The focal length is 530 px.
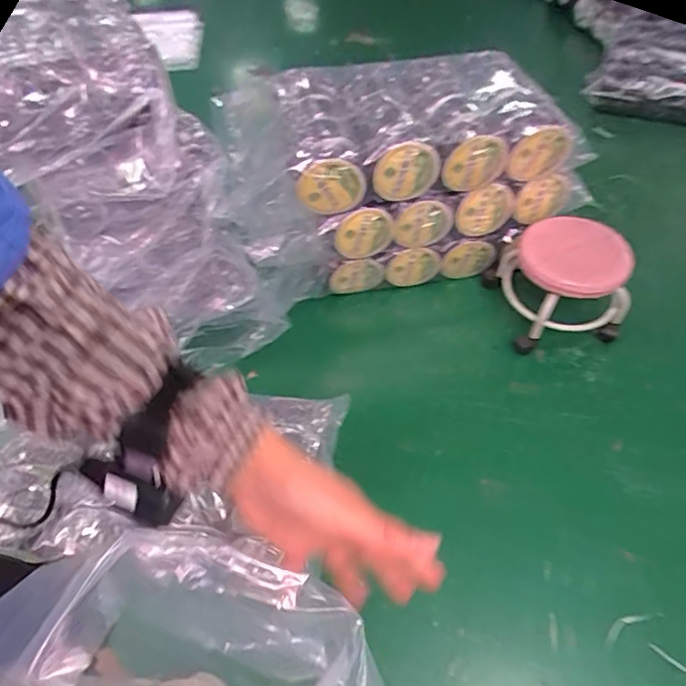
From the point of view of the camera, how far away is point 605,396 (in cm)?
129.6

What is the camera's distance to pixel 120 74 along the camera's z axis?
109.2 centimetres

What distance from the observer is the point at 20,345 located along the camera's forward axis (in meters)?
0.317

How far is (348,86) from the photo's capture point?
1369 millimetres

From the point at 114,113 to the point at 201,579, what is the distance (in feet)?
3.314

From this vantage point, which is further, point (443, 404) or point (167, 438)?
point (443, 404)

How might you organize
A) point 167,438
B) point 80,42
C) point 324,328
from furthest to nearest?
1. point 324,328
2. point 80,42
3. point 167,438

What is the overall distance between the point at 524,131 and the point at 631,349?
2.093ft

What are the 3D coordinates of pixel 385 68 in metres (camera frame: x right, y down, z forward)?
(0.115, -0.735, 1.413)

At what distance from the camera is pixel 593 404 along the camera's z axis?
50.39 inches

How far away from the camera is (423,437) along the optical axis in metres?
1.306

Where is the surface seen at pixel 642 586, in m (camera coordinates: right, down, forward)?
(0.600, 0.489, 1.060)

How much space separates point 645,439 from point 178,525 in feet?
3.940

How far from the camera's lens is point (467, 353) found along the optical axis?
1.355 meters

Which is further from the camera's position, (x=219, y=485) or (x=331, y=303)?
(x=331, y=303)

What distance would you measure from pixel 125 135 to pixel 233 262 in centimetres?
36.8

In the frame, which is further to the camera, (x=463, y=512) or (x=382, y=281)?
(x=382, y=281)

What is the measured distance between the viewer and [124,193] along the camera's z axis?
114.3 centimetres

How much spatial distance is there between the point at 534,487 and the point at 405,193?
0.744 metres

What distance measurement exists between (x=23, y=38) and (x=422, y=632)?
149.9cm

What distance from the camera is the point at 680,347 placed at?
137.2 centimetres

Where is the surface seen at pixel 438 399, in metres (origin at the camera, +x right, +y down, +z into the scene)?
(0.241, 0.143, 1.335)

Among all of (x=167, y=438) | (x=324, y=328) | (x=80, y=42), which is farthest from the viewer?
(x=324, y=328)
